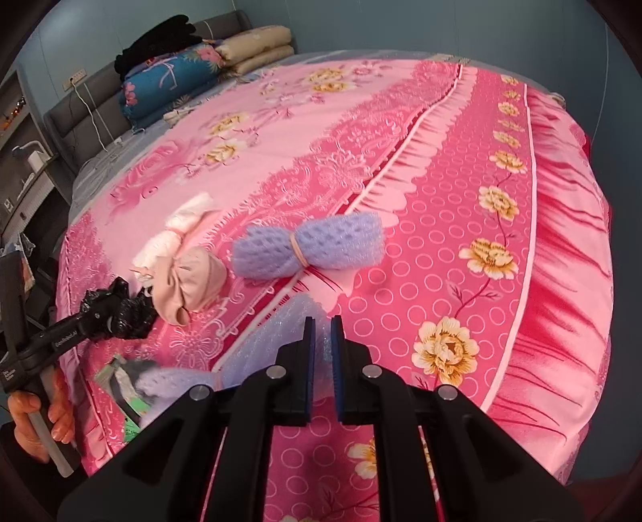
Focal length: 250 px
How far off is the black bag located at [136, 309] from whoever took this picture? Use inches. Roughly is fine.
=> In this image, the depth of the black bag located at [136, 309] is roughly 8 in.
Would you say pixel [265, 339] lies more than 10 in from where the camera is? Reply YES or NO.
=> NO
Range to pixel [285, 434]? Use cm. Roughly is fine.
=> The camera sees pixel [285, 434] at a depth of 13 cm.
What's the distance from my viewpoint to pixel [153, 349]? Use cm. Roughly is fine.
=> The depth of pixel [153, 349] is 18 cm.
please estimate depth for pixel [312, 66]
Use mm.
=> Pixel [312, 66] sits 685 mm from the camera.
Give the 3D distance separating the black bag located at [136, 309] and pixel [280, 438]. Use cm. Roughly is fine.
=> The vector from the black bag located at [136, 309] to pixel [280, 438] has a length of 18 cm.
